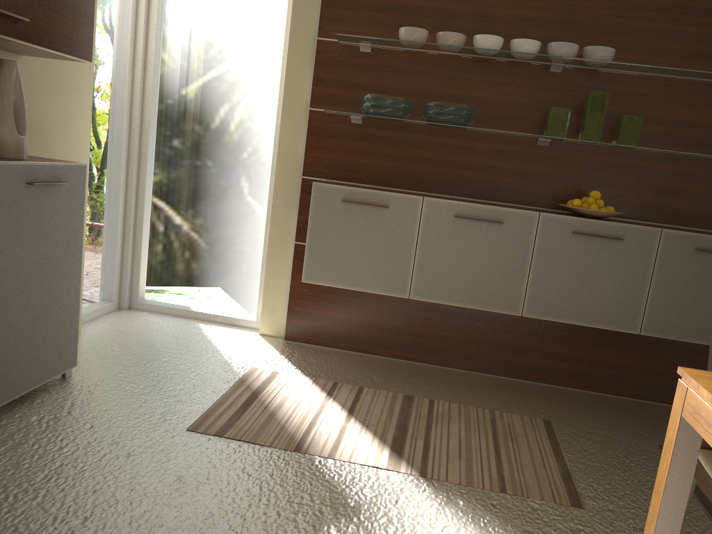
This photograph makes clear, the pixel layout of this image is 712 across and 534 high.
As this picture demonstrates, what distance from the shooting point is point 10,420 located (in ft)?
8.07

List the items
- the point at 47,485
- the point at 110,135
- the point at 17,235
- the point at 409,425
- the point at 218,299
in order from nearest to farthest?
the point at 47,485 < the point at 17,235 < the point at 409,425 < the point at 110,135 < the point at 218,299

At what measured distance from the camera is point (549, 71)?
11.3ft

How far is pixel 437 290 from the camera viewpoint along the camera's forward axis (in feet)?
11.1

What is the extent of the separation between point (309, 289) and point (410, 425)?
4.15 ft

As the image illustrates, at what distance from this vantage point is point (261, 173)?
3.95m

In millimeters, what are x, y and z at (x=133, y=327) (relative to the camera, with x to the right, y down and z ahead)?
(-1371, 375, 3805)

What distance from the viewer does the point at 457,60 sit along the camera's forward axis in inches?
138

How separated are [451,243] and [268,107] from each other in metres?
1.48

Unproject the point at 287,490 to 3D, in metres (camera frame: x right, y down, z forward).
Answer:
(-0.24, 0.80, 2.21)

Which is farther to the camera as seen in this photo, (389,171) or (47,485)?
(389,171)

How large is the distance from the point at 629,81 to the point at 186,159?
2.70m

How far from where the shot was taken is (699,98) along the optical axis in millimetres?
3358

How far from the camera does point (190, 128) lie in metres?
3.97

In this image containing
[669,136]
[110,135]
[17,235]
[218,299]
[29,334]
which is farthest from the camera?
[218,299]

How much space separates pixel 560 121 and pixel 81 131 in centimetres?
256

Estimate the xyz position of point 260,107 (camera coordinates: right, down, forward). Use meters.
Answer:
(-0.60, -1.01, 3.89)

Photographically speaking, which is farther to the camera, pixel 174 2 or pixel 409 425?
pixel 174 2

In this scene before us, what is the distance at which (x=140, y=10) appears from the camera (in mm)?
3832

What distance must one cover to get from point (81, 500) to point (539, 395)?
8.07ft

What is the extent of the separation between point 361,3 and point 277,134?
3.02 ft

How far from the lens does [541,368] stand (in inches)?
146

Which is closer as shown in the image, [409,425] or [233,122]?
[409,425]
